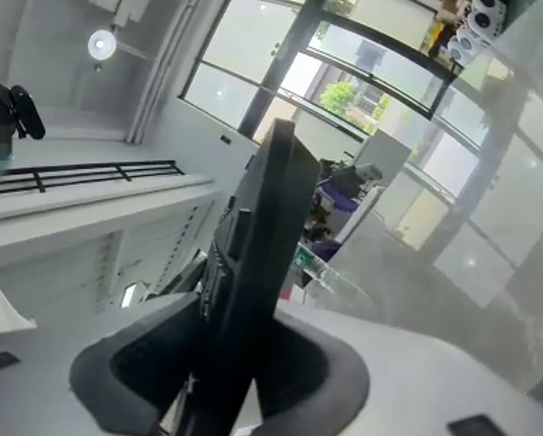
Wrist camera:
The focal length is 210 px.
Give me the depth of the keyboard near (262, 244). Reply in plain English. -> In this image, the depth of the keyboard near (262, 244) is roughly 7.5cm.
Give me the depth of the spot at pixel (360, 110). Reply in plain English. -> In this image, the depth of the spot at pixel (360, 110) is roughly 305.1cm.
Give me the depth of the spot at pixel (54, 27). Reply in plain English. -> In this image, the depth of the spot at pixel (54, 27) is roughly 131.6cm.
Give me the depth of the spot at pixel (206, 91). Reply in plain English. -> In this image, the depth of the spot at pixel (206, 91) is roughly 328.4cm.
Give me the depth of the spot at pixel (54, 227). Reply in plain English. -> In this image, the depth of the spot at pixel (54, 227) is roughly 118.8cm.
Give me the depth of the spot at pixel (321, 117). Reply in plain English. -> In this image, the depth of the spot at pixel (321, 117) is roughly 314.0cm.
